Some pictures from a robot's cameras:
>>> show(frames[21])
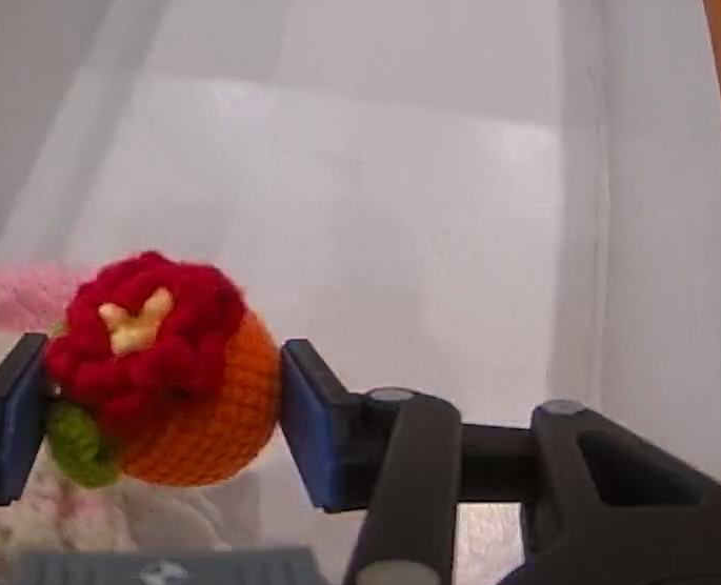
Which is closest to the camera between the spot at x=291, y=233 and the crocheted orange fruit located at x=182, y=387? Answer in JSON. {"value": "crocheted orange fruit located at x=182, y=387"}
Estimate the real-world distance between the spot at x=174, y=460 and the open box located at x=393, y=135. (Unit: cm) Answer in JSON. {"value_cm": 18.8}
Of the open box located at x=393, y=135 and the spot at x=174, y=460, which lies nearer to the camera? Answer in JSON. {"value": "spot at x=174, y=460"}
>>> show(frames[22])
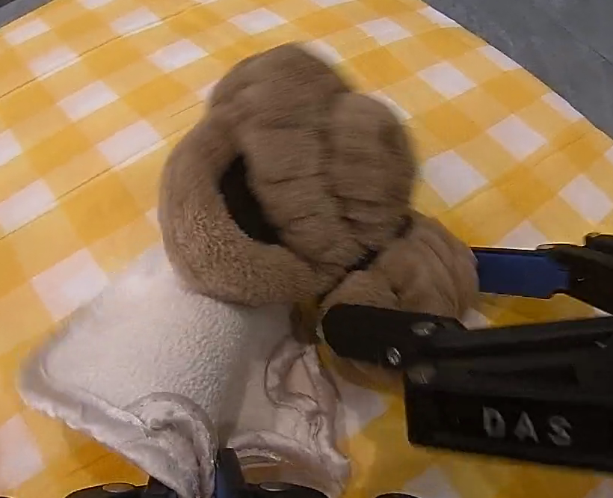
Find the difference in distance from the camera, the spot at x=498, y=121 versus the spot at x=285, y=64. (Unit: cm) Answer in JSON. {"value_cm": 12.7}
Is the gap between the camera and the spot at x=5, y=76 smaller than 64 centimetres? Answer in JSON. {"value": true}
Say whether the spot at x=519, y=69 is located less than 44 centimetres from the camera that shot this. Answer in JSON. {"value": true}
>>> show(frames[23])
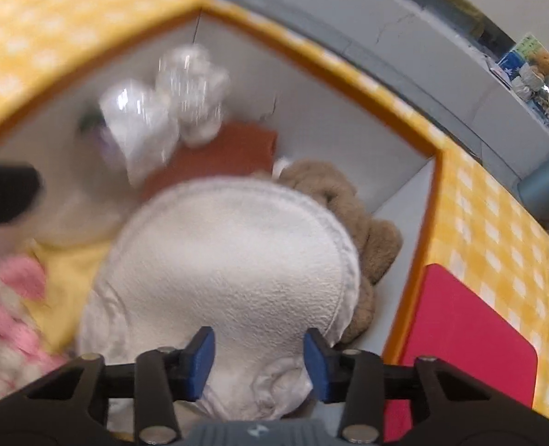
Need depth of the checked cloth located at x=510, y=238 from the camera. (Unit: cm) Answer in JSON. {"value_cm": 40.6}
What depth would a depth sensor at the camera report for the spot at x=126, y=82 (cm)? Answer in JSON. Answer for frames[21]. {"value_cm": 28.9}
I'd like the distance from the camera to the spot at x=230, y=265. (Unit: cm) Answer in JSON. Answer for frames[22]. {"value_cm": 16.2}
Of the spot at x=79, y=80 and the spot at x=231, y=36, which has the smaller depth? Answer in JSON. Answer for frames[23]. {"value": "spot at x=79, y=80"}
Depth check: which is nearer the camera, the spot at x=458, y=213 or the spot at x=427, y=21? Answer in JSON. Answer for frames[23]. {"value": "spot at x=458, y=213"}
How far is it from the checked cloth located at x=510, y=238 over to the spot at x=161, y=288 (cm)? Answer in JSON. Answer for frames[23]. {"value_cm": 46.0}
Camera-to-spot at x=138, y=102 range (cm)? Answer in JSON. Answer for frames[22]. {"value_cm": 29.4}
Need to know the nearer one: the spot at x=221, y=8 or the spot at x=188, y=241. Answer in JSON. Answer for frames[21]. {"value": "spot at x=188, y=241"}
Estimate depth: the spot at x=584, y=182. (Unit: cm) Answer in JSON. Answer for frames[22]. {"value_cm": 28.6}
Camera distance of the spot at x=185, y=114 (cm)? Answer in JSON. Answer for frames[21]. {"value_cm": 28.4}
